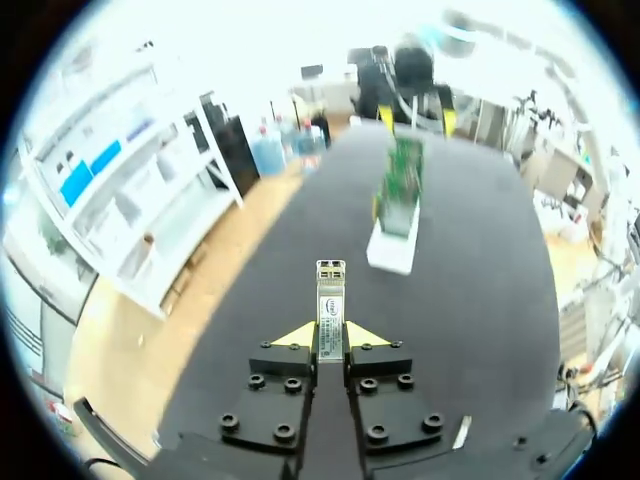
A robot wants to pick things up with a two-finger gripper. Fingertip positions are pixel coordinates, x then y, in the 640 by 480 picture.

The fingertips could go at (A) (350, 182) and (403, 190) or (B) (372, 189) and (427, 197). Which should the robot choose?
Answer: B

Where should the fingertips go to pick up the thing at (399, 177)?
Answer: [[372, 188], [427, 198]]

